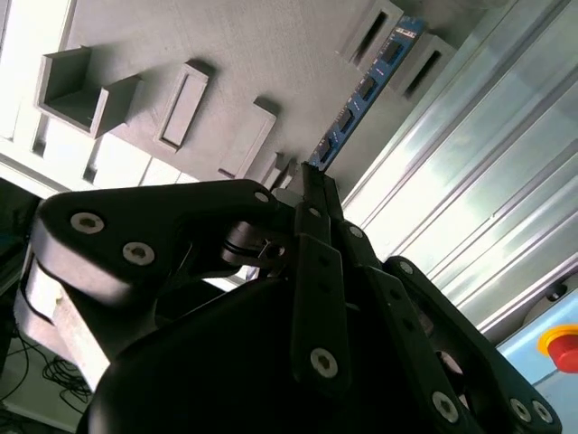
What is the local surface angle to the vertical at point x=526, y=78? 87 degrees
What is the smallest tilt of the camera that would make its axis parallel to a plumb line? 33 degrees
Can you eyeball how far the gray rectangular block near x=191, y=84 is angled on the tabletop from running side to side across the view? 60 degrees
